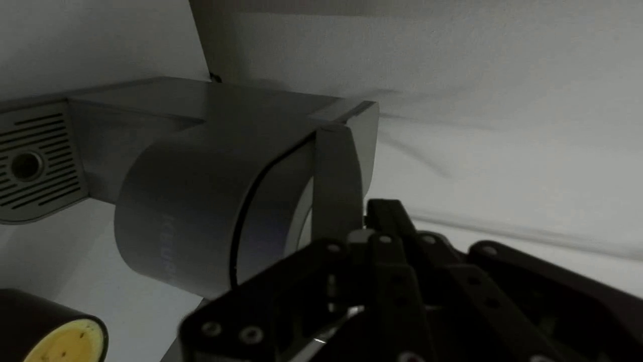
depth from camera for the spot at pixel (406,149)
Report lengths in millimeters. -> It's about 741 millimeters away.
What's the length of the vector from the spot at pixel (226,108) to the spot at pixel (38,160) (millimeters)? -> Best guess: 186 millimeters.
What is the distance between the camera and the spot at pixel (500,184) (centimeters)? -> Somewhere near 71.4 centimeters.
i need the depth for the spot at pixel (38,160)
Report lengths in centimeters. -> I'd estimate 34.6 centimeters.
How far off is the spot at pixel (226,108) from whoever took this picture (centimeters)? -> It's 33.5 centimeters away.
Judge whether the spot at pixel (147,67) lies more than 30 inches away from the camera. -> No
